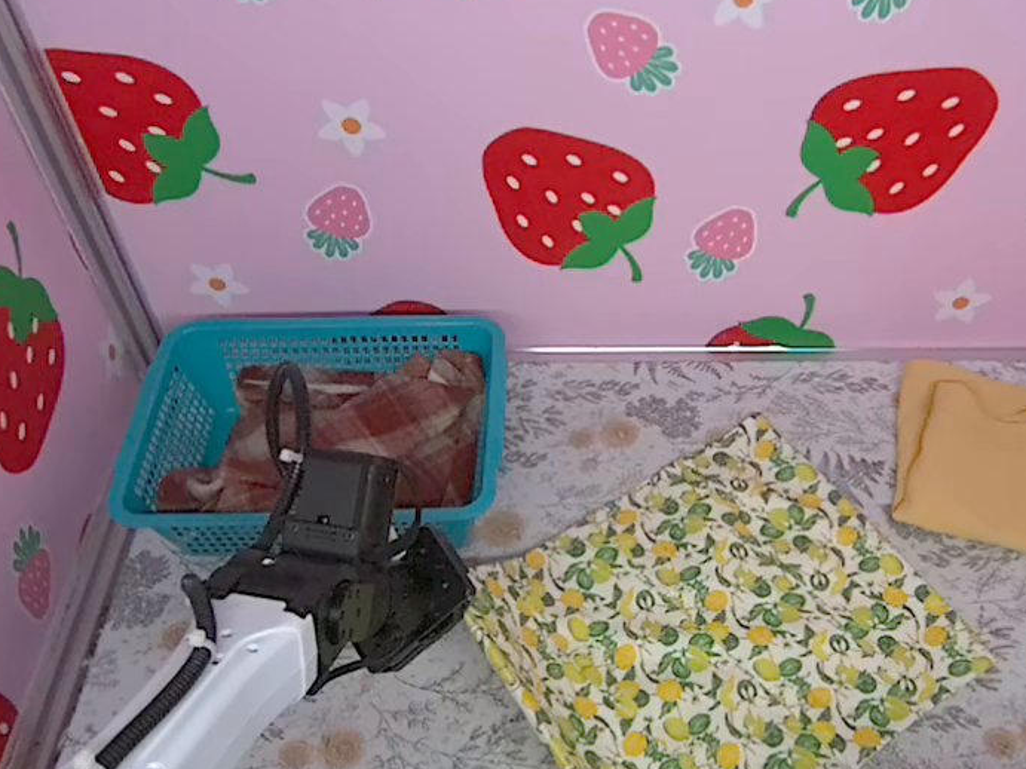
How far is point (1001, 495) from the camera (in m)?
1.11
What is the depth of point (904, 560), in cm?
106.2
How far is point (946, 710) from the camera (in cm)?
96.3
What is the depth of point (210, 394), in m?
1.16
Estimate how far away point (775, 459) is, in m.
1.14
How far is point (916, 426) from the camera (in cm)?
115.5
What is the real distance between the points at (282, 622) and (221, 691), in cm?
5.8
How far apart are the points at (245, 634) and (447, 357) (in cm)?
59.7
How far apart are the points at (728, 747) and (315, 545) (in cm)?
42.4
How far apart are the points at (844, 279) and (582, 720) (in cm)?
57.2
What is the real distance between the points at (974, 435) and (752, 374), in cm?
25.2
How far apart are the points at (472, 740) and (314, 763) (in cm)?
13.7
